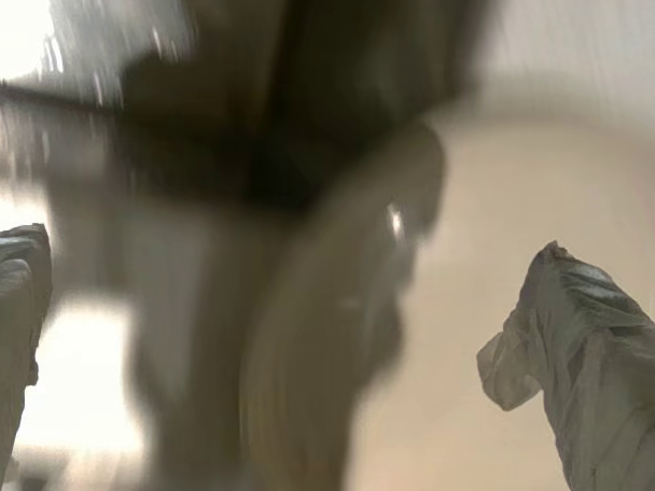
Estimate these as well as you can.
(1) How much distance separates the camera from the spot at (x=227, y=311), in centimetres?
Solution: 26.3 centimetres
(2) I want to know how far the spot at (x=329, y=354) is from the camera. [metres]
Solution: 0.270 metres
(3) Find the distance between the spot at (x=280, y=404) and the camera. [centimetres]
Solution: 26.3 centimetres
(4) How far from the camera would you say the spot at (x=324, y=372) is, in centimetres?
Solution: 27.0 centimetres
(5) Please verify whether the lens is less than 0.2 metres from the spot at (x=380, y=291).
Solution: No
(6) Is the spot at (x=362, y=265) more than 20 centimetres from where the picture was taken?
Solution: Yes
